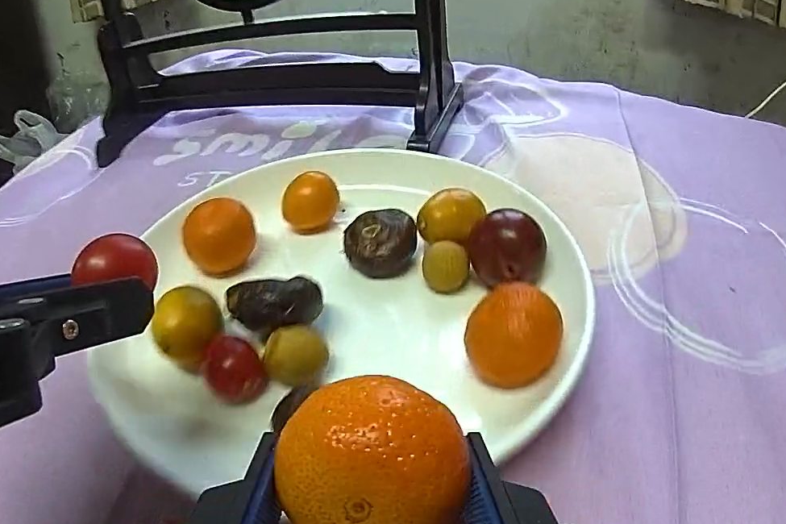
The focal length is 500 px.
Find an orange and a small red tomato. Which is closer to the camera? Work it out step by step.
Orange: at (372, 469), depth ≈ 9.1 cm
Small red tomato: at (234, 368), depth ≈ 21.1 cm
Comparison: 9.1 < 21.1
Closer to the camera: orange
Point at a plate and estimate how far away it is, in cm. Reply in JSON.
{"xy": [565, 352], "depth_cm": 19.8}
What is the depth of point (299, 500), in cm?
9.5
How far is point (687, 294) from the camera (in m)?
0.241
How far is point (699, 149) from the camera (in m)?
0.342
